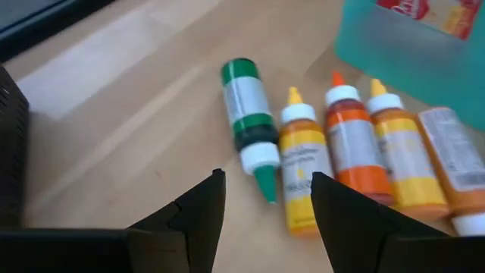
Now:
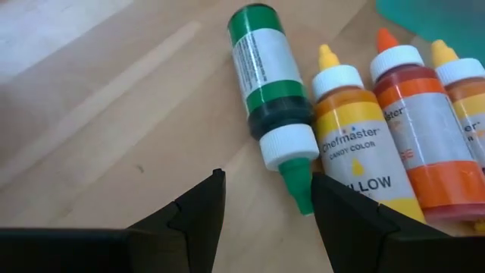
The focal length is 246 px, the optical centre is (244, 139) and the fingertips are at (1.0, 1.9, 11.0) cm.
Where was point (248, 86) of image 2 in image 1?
[232, 117]
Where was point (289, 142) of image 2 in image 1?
[260, 155]
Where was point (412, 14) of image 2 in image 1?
[359, 58]
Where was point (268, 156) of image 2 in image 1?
[246, 164]
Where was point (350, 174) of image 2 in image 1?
[296, 177]
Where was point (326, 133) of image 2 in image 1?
[285, 149]
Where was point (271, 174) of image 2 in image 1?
[250, 178]
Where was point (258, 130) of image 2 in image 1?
[240, 146]
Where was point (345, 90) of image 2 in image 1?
[300, 120]
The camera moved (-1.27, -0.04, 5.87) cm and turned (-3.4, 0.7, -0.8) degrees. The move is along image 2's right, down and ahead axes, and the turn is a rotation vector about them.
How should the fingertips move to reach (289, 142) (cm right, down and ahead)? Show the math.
Same point in image 1: (260, 155)
Lens distortion: small
Corrected for the turn = (260, 155) rotated by (3.4, -0.7, 0.8) degrees = (257, 141)
Shift in x = 257 − 289 = -32 px
Pixels from centre = 257 − 244 = 13 px
Depth = (focal length × move right − pixels from centre × move ahead) ÷ shift = (246 × (-1.27) − 13 × 5.87) ÷ (-32) = (-312.42 − 76.31) ÷ (-32) = -388.73 ÷ (-32) = 12.1 cm
Right of the camera = (x − centre x) × depth ÷ focal length = (289 − 244) × 12.1 ÷ 246 = 2.2 cm
Down from the camera = (y − centre y) × depth ÷ focal length = (142 − 139) × 12.1 ÷ 246 = 0.1 cm
From the fingertips = (right, down, depth) − fingertips = (2.2, 0.1, 12.1) − (1.0, 1.9, 11.0) = (1.2, -1.8, 1.1) cm
Between the fingers? no
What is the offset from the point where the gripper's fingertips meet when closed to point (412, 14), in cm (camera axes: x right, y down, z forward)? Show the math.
Same point in image 1: (359, 58)
Lens distortion: small
Corrected for the turn = (359, 58) rotated by (3.4, -0.7, 0.8) degrees = (359, 44)
Shift in x = 359 − 412 = -53 px
Pixels from centre = 359 − 244 = 115 px
Depth = (focal length × move right − pixels from centre × move ahead) ÷ shift = (246 × (-1.27) − 115 × 5.87) ÷ (-53) = (-312.42 − 675.05) ÷ (-53) = -987.47 ÷ (-53) = 18.6 cm
Right of the camera ≈ 12.9 cm
Down from the camera ≈ -9.5 cm
From the fingertips = (right, down, depth) − fingertips = (12.9, -9.5, 18.6) − (1.0, 1.9, 11.0) = (11.9, -11.4, 7.6) cm
Between the fingers? no
